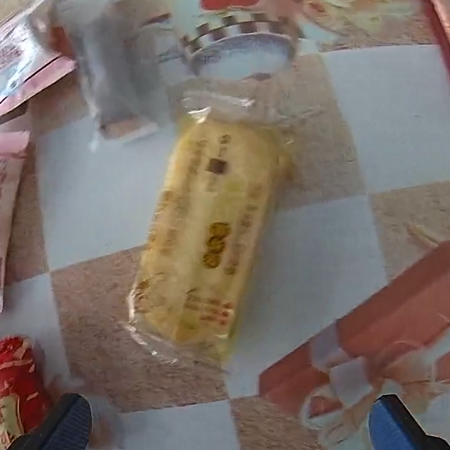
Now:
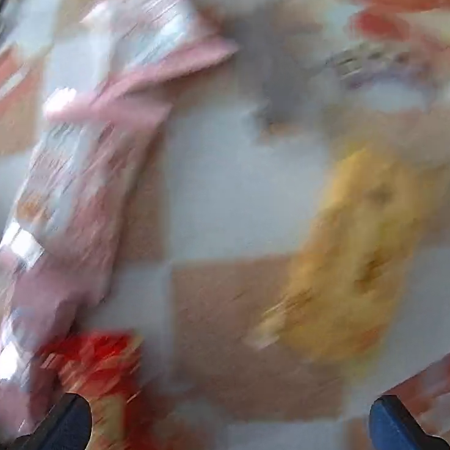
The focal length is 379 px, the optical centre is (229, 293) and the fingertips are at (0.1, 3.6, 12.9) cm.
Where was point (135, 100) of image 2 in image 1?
[4, 129]
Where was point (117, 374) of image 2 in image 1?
[10, 379]
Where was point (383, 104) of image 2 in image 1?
[234, 72]
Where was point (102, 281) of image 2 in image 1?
out of view
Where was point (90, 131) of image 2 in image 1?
out of view
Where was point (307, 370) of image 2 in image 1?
[181, 353]
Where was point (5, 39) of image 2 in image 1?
out of view
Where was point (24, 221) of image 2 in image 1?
out of view
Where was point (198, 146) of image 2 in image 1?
[65, 158]
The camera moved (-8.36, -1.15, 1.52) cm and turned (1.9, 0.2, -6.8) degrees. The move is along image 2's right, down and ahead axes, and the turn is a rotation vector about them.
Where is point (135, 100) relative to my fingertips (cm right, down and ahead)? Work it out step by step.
Match in image 1: (4, 129)
Lens distortion: too large to triangulate
Depth ≈ 14.8 cm
Right of the camera ≈ -4.2 cm
Down from the camera ≈ -8.5 cm
Offset = (right, down, depth) - fingertips = (-4.2, -8.5, 14.8) - (0.1, 3.6, 12.9) = (-4.3, -12.1, 1.9) cm
Is that point where the fingertips would close? no
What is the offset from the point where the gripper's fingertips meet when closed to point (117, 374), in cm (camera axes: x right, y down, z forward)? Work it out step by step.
Match in image 1: (10, 379)
Lens distortion: too large to triangulate
Depth ≈ 14.2 cm
Right of the camera ≈ -4.4 cm
Down from the camera ≈ 3.2 cm
Offset = (right, down, depth) - fingertips = (-4.4, 3.2, 14.2) - (0.1, 3.6, 12.9) = (-4.5, -0.4, 1.3) cm
Is that point where the fingertips would close? maybe
